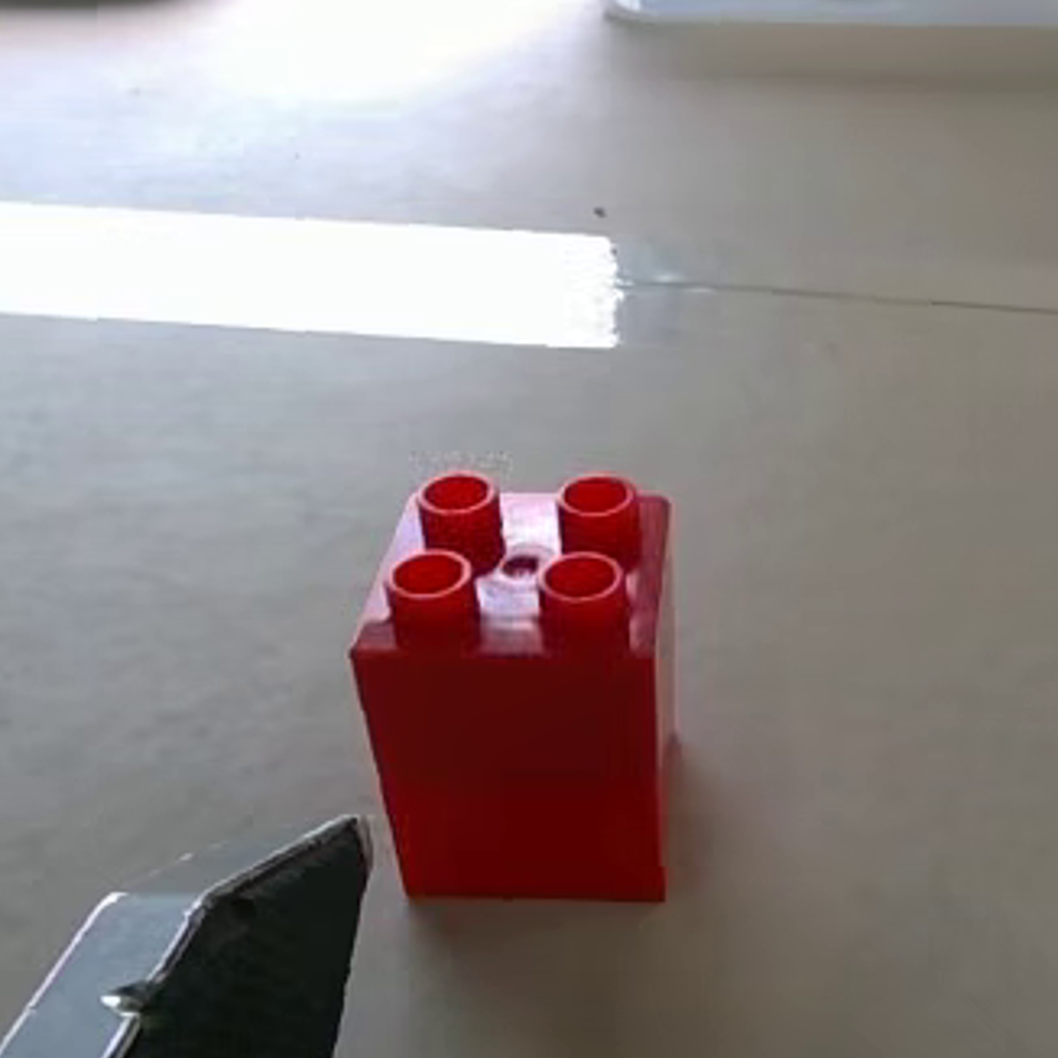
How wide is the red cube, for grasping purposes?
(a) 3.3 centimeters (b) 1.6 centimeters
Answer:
(a)
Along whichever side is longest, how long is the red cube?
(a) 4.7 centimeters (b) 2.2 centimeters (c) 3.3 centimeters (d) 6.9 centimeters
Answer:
(a)
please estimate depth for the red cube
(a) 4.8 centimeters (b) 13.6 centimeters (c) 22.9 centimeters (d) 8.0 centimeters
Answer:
(b)
